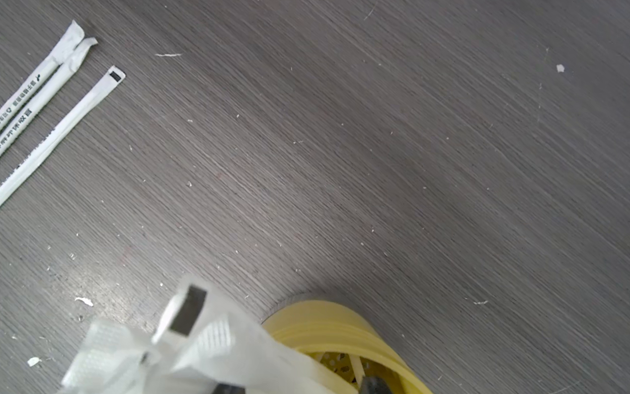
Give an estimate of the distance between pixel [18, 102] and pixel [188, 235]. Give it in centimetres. roughly 18.7 centimeters
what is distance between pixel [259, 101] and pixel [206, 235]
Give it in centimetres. roughly 11.8 centimeters
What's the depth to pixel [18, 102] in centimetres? roughly 29.2 centimeters
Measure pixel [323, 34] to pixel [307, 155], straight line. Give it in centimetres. roughly 10.4 centimeters
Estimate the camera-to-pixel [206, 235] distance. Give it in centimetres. roughly 28.8 centimeters
